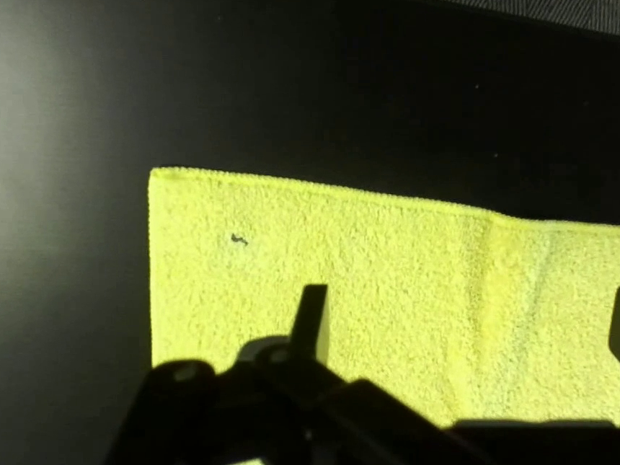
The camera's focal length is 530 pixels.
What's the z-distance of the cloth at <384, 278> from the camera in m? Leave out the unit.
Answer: 0.291
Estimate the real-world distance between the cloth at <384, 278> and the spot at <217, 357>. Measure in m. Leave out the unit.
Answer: 0.105
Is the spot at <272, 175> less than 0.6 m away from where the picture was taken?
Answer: yes
